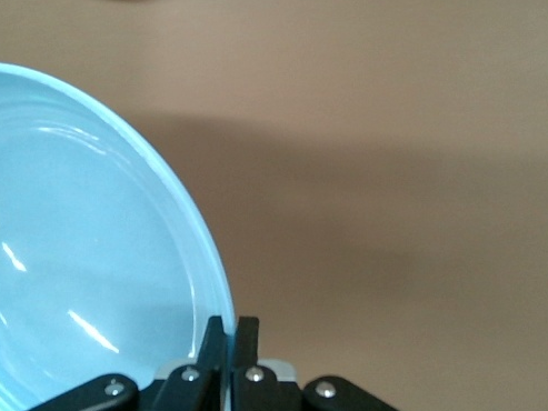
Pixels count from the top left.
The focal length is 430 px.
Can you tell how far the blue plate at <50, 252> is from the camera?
roughly 18.4 centimetres
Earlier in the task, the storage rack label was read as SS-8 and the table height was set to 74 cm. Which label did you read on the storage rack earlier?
The storage rack label was SS-8.
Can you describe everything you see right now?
A shiny light blue dish, like a bowl or plate, fills the left side of my view, with its rim at my black gripper fingers. Behind it is a plain tan or brown surface with a soft, darker shadow across it.
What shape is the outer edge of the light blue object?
Its outer edge is curved, like part of a circle.
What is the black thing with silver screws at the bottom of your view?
It is your gripper, with its two black fingers.
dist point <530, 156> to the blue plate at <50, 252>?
roughly 32.1 centimetres
